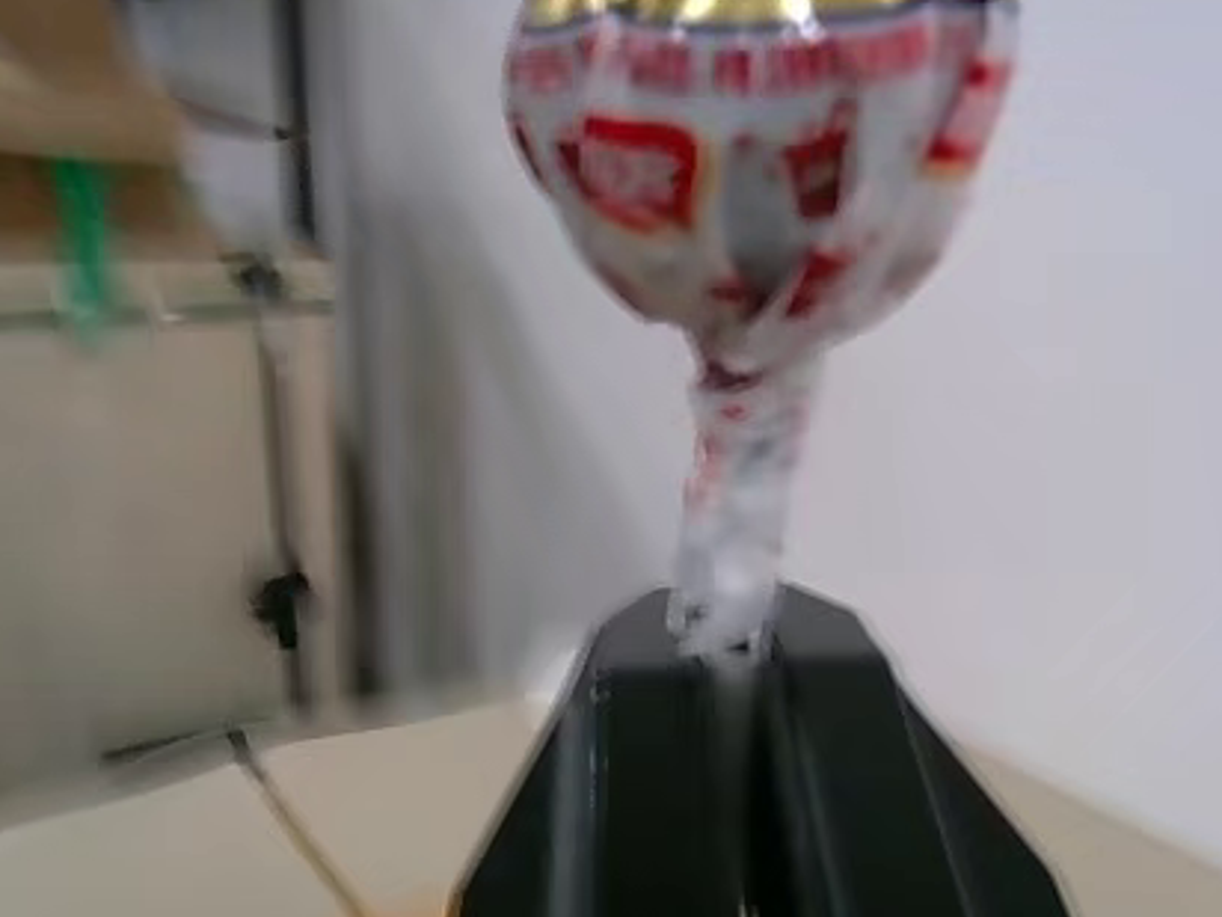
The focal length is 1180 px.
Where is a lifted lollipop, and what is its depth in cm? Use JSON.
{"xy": [757, 81], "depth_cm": 7.0}
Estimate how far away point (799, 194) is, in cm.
7.2
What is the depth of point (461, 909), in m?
0.064
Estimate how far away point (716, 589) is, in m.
0.081
